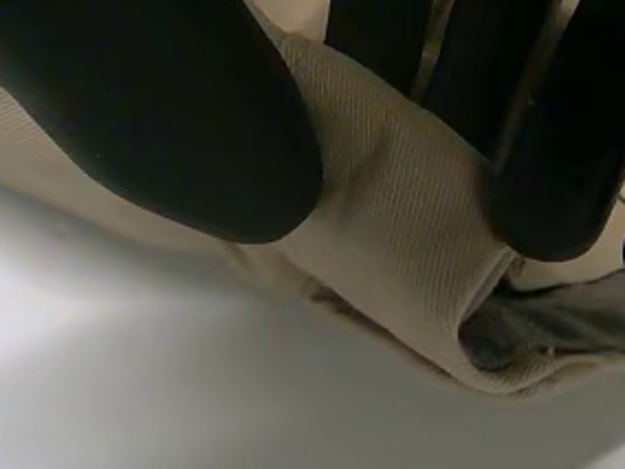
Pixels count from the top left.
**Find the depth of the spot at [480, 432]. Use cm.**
17.7 cm

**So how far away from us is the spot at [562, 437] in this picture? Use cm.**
18.3 cm

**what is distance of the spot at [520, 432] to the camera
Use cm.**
18.0 cm

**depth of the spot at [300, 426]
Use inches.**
6.4 in

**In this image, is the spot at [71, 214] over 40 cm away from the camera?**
no

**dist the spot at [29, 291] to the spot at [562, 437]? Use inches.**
4.4 in

